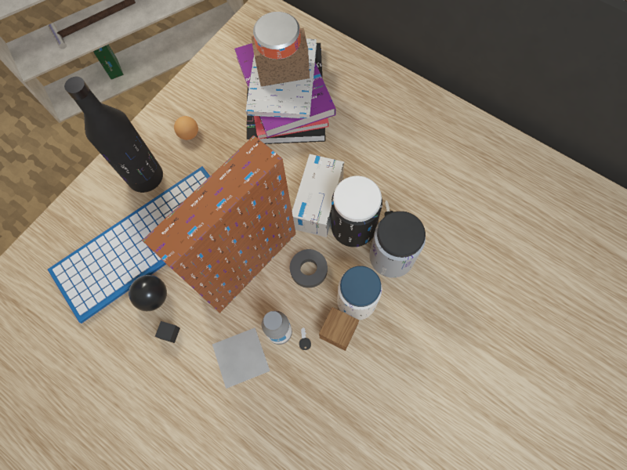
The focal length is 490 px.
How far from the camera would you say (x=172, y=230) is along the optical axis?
641mm

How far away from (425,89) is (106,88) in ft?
5.075

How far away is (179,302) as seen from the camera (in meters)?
0.921

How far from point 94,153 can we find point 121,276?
1.251 m

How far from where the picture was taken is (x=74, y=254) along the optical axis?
0.945m

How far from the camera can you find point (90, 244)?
0.948m

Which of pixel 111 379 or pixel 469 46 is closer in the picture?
pixel 111 379

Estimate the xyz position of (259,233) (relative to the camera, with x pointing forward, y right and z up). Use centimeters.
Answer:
(79.4, -8.9, 0.3)

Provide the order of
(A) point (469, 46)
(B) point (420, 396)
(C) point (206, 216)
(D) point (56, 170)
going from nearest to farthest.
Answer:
(C) point (206, 216)
(B) point (420, 396)
(A) point (469, 46)
(D) point (56, 170)

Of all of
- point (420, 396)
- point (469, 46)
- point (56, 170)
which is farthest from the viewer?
point (56, 170)

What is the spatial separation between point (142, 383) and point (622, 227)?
3.122 ft

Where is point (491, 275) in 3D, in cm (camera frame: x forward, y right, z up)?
(92.3, 33.5, -7.6)

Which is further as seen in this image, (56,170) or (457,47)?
(56,170)

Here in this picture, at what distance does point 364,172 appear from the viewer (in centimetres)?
100.4

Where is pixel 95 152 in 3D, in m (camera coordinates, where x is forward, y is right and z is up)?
(1.988, -0.889, 0.337)

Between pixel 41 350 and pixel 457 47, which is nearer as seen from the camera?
pixel 41 350

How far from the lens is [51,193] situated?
1929mm

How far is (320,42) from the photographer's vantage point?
1.091 metres

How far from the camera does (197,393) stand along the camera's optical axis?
864 millimetres

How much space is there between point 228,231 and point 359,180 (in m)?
0.263

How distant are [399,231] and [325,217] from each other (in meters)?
0.150

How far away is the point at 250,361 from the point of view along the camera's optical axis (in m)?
0.877

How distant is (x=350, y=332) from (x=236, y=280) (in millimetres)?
220
